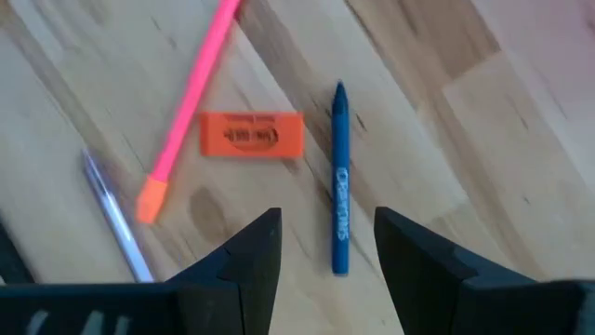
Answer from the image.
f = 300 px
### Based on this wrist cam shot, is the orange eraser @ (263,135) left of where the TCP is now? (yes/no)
yes

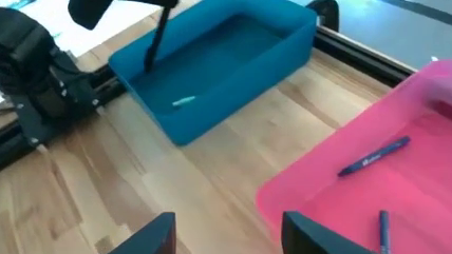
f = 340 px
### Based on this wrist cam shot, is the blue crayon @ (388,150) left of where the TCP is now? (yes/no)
no

